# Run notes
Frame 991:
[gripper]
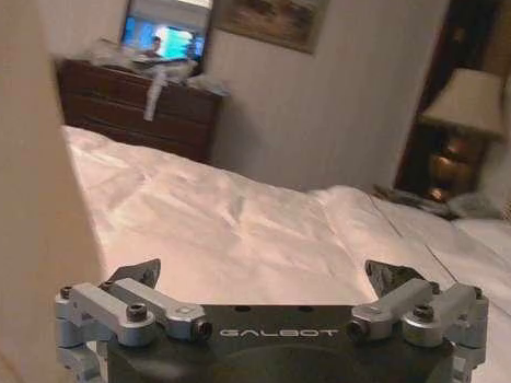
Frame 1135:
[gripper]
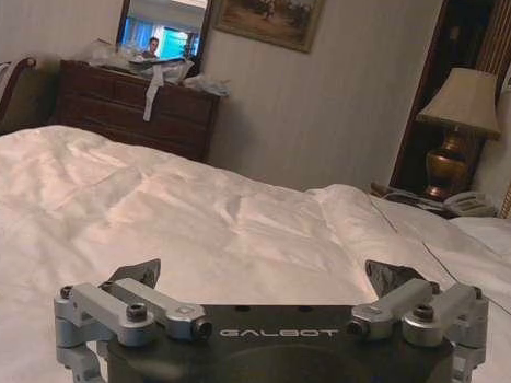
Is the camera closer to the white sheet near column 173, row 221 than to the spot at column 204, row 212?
yes
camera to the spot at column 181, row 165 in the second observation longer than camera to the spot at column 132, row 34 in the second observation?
no
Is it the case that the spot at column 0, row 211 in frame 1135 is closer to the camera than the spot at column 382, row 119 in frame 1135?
yes
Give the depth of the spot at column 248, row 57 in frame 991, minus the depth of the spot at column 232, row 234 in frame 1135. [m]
2.56
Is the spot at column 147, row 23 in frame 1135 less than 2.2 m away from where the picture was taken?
no
